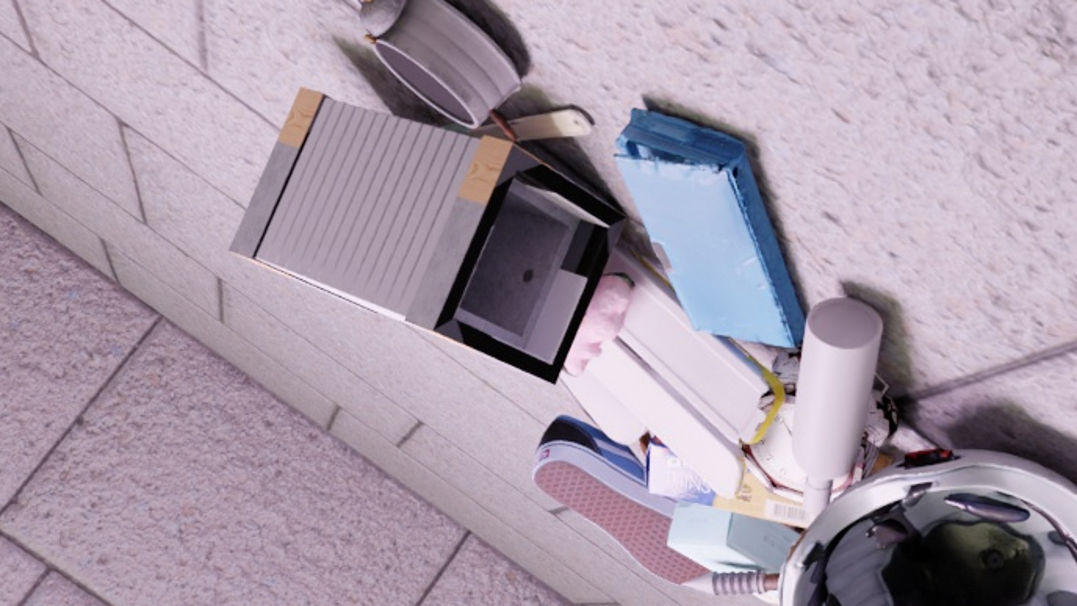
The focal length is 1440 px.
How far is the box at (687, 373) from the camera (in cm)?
115.1
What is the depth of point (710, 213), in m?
0.972
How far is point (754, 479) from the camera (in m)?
1.206
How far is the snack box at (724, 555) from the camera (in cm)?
134.7
